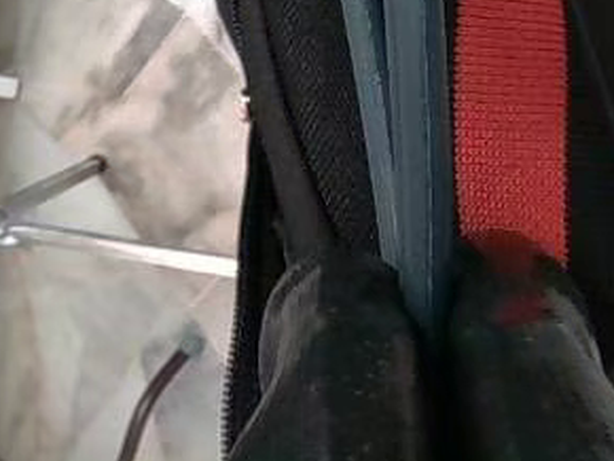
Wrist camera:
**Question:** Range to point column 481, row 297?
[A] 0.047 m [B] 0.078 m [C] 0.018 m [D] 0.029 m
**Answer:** [B] 0.078 m

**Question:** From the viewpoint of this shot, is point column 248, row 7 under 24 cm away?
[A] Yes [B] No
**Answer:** [A] Yes

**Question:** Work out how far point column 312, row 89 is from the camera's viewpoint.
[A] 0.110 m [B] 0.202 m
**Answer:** [A] 0.110 m

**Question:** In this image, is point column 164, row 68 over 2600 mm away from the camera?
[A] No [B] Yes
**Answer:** [A] No

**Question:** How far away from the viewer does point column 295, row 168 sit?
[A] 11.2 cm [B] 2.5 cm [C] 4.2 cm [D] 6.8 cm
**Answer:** [A] 11.2 cm

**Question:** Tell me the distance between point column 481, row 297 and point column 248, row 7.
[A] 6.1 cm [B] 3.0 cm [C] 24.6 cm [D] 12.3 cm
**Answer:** [A] 6.1 cm

